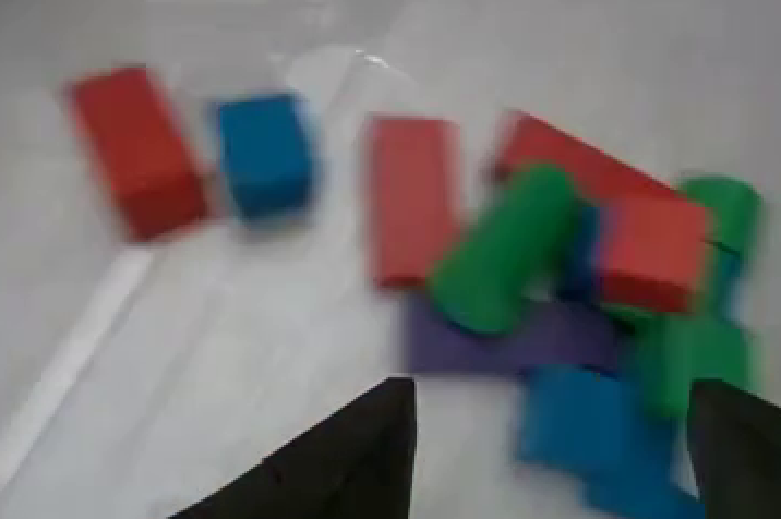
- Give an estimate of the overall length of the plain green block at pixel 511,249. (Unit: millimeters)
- 64 millimeters
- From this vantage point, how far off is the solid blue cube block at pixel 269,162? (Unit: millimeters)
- 223 millimeters
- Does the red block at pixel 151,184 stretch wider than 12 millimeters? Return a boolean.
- True
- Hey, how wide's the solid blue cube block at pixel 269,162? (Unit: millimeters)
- 28 millimeters
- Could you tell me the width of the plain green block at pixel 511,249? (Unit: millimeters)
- 28 millimeters
